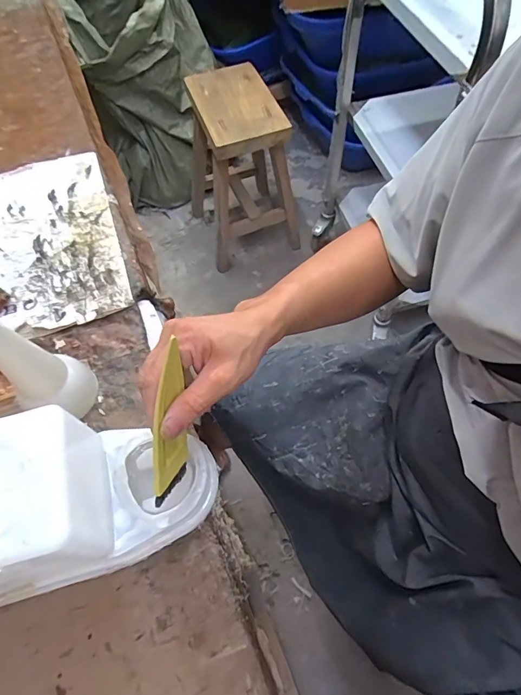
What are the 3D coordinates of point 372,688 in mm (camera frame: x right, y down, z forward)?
(225, 686, 848)

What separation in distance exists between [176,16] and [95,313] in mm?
1115

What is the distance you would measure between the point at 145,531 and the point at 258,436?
29.2 cm

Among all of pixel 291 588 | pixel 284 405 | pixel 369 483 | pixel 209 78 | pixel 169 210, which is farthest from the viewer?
pixel 169 210

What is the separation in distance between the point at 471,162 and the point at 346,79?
0.82 metres

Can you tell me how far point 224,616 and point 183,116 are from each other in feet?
4.49

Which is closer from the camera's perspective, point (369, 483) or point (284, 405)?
point (369, 483)

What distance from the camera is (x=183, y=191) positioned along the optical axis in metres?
1.49

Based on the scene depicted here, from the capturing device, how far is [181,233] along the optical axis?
147.2cm

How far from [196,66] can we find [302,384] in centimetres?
118.9

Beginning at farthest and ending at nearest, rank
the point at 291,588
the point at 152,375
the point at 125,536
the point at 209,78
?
the point at 209,78 > the point at 291,588 > the point at 125,536 > the point at 152,375

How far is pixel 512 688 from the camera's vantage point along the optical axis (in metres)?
0.39

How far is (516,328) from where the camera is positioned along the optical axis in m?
0.26

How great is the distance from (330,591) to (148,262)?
0.55 m

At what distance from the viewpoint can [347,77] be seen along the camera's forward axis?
94.8 cm

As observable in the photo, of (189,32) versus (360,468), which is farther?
(189,32)

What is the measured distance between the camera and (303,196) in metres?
1.48

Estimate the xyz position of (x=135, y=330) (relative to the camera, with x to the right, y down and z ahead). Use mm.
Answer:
(-137, -19, 461)

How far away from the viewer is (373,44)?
3.544 feet

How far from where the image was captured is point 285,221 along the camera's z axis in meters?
1.33

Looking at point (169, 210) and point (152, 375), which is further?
point (169, 210)

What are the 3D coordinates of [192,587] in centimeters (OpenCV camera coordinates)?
(-5.5, 19.3, 33.9)

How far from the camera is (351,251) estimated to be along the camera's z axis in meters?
0.41
